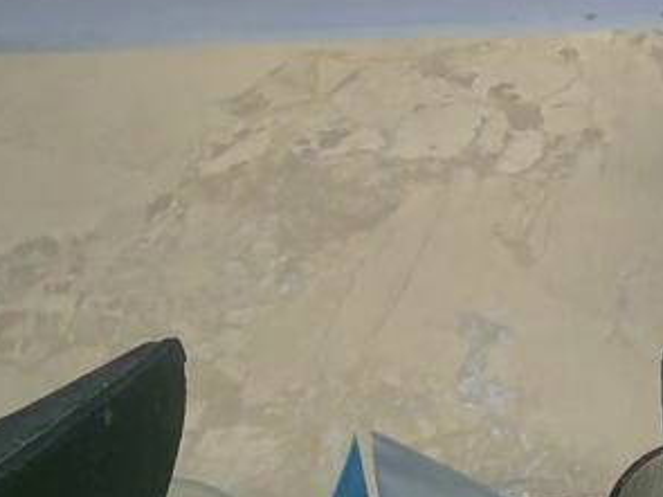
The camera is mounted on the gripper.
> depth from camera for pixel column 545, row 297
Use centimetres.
about 48.3cm
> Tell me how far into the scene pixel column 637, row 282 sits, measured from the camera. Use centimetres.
about 48.4cm
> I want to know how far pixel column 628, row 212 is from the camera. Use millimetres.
about 515mm
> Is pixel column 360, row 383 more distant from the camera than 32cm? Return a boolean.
true
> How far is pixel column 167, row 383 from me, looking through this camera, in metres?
about 0.146m
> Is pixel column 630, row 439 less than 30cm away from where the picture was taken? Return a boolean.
false
